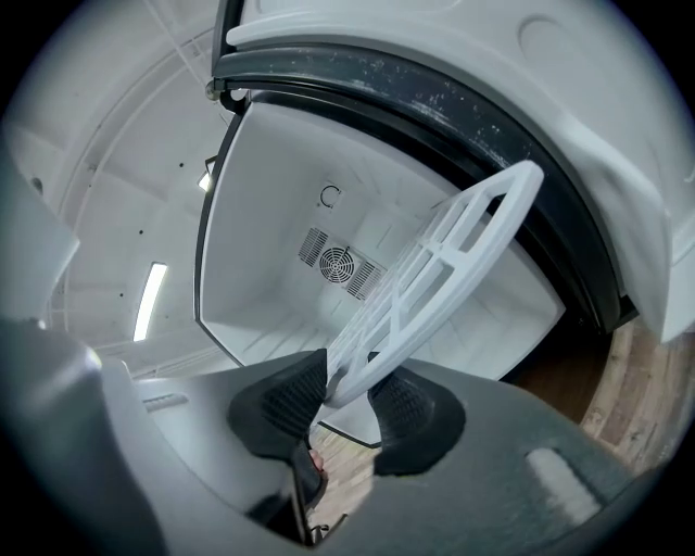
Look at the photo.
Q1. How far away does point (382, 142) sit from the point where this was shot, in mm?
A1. 106 millimeters, roughly.

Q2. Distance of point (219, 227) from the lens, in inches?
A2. Approximately 7.7 inches.

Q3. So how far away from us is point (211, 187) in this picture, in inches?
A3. Maybe 6.4 inches.

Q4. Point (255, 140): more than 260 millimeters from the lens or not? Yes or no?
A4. No.

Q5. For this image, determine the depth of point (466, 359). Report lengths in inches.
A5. It's 7.4 inches away.

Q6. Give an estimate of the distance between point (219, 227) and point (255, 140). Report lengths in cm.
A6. About 12.7 centimeters apart.

